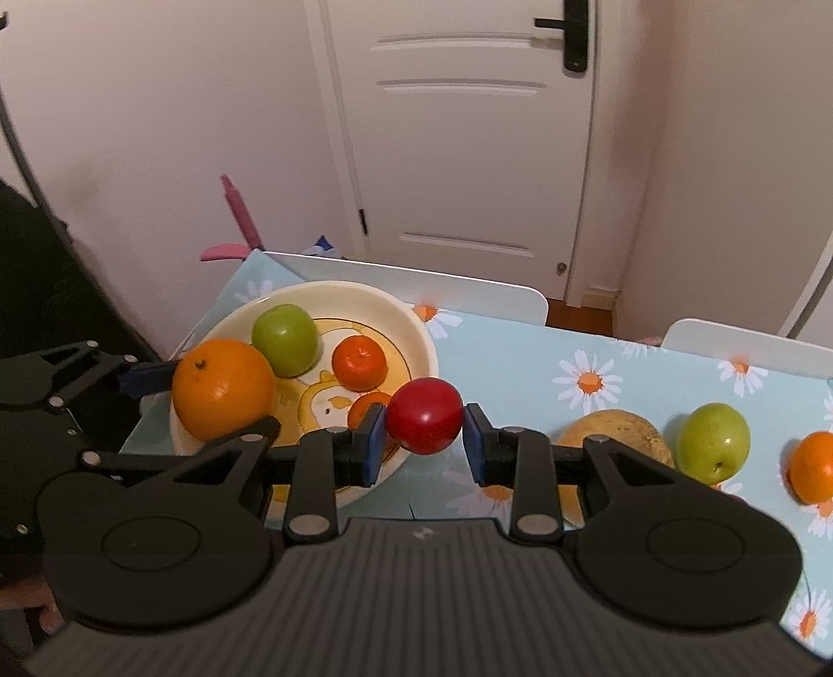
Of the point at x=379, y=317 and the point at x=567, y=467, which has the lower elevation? The point at x=379, y=317
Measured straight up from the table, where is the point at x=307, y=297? 2.2 cm
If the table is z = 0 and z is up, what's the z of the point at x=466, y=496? 0.0 cm
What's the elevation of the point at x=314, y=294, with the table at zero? 2.4 cm
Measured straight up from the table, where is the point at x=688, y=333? 2.1 cm
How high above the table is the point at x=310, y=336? 3.4 cm
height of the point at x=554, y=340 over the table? 0.0 cm
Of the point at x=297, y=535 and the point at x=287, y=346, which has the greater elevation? The point at x=297, y=535
